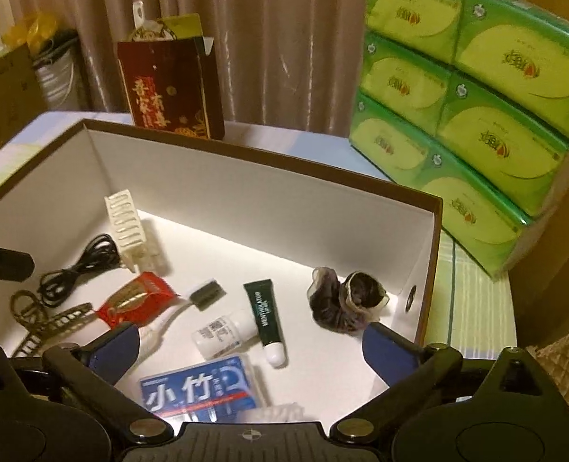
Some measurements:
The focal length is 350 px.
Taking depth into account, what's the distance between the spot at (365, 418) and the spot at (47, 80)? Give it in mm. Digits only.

1566

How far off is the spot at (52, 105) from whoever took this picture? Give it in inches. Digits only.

47.0

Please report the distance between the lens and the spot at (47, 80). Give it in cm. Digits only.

110.7

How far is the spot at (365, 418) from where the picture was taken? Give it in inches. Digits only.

2.4

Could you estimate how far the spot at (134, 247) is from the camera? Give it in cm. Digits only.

28.5

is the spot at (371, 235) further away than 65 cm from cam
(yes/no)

no

